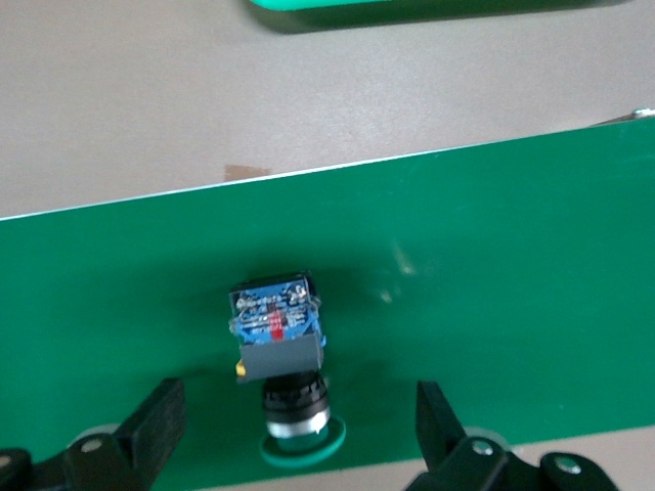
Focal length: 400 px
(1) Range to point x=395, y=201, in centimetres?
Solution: About 18.0 cm from the camera.
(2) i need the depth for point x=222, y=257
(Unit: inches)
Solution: Its depth is about 7.2 in.
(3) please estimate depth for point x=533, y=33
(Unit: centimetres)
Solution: The camera is 23.6 cm from point x=533, y=33.
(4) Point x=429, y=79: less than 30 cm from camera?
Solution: Yes
